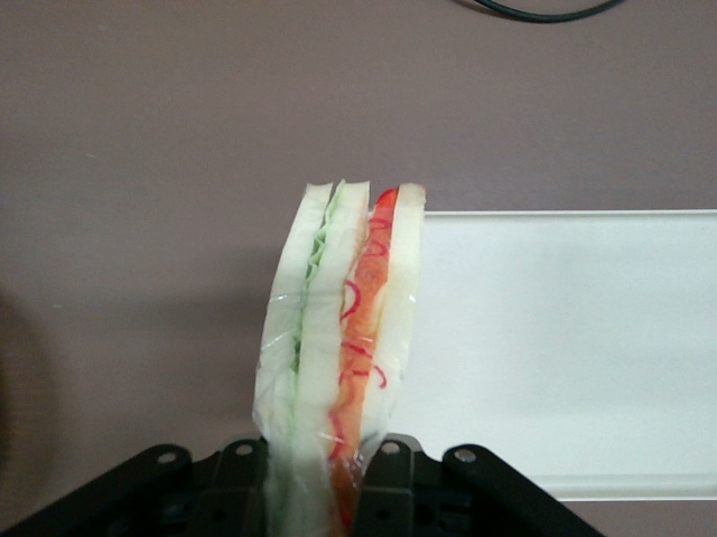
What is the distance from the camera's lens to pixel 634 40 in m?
0.380

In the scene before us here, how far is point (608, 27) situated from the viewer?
38.0 centimetres

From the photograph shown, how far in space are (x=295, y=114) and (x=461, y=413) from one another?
0.309 metres

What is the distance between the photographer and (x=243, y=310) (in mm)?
396

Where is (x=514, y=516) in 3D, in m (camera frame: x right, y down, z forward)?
(0.032, 0.050, 0.089)

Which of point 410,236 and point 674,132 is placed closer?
point 410,236

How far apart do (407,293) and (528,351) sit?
292 millimetres

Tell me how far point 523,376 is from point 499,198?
16.3cm

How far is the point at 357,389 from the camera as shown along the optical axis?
0.122 m

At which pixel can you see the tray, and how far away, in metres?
[584, 336], 0.394 metres

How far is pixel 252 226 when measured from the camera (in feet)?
1.288

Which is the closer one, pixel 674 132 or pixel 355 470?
pixel 355 470

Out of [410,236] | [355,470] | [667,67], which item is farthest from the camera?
[667,67]

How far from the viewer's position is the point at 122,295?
0.396 metres

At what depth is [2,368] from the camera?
0.399m

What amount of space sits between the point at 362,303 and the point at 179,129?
12.98 inches

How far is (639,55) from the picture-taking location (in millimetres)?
381

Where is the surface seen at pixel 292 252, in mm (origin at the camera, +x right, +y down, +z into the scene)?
(-25, -8, 159)
